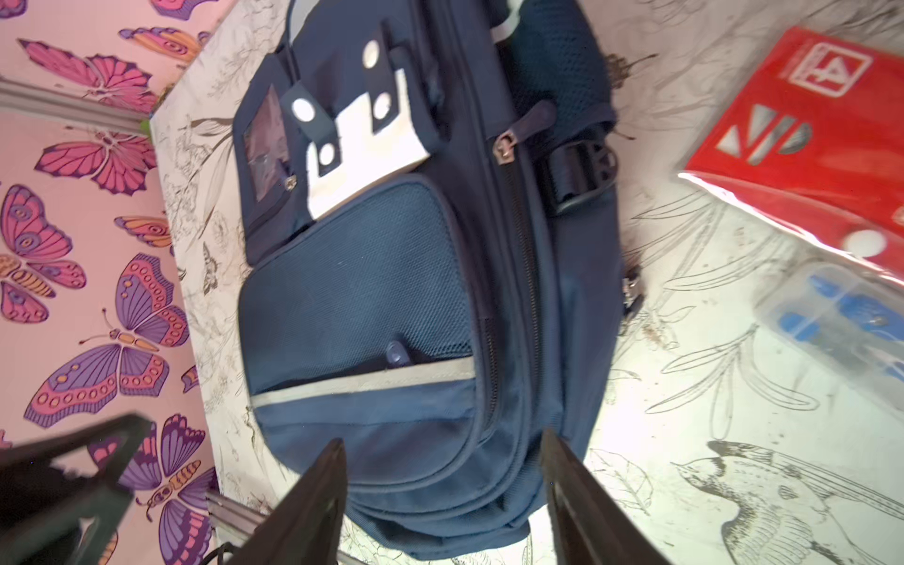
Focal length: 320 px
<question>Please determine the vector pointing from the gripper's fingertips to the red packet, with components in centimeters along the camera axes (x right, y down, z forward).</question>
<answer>[18.3, -12.0, 6.7]</answer>
